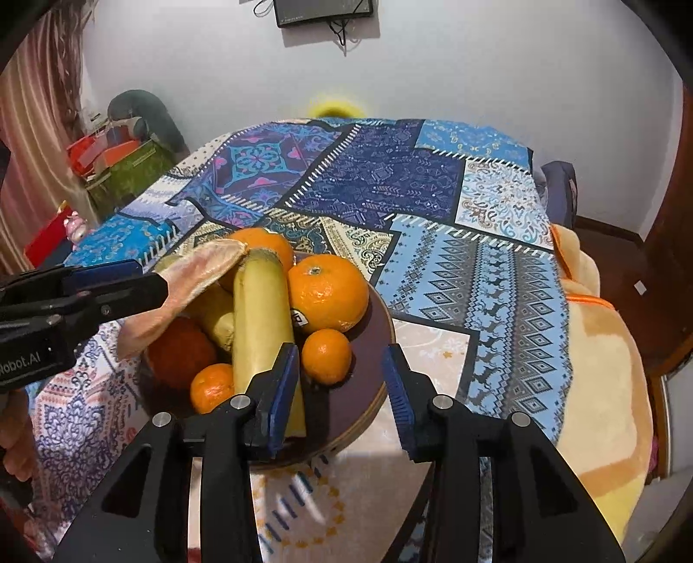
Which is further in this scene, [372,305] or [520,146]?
[520,146]

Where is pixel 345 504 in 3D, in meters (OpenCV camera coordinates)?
(0.004, 0.124, 0.115)

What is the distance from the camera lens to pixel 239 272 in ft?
0.512

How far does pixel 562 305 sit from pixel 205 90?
157.8cm

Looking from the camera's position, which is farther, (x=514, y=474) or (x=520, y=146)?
(x=520, y=146)

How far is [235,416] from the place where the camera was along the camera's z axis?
0.069 meters

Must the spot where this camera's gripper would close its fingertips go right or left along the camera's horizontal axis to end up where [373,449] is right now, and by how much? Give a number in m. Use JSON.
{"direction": "right", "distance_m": 0.020}

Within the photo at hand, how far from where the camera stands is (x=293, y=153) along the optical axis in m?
0.403

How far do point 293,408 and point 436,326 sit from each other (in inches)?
4.80

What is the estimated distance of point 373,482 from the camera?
0.123 metres

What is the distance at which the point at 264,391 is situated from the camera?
8.5cm

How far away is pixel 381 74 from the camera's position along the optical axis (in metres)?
0.857

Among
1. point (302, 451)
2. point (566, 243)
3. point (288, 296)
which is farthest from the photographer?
point (566, 243)

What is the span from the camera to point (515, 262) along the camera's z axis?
224 millimetres

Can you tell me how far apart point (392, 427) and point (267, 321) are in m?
0.097

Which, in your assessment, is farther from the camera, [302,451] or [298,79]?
[298,79]

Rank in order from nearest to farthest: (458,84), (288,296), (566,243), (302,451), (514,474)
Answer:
(514,474)
(302,451)
(288,296)
(566,243)
(458,84)

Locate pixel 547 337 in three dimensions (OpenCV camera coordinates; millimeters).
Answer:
(163, 39, 159)

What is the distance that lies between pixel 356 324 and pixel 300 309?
47mm

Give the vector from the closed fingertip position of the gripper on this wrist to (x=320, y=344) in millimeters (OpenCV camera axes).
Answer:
(-12, -3, 26)

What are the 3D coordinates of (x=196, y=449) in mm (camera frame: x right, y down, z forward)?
(-43, 50, 62)

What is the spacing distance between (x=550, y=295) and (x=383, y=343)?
0.158m

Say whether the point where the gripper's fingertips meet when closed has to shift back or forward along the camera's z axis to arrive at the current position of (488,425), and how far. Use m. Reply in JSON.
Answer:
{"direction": "back", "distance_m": 0.063}

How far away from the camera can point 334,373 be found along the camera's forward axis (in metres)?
0.153

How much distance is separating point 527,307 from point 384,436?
0.152m

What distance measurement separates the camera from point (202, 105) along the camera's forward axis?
1.041 m

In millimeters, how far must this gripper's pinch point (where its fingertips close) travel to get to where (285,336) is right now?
33
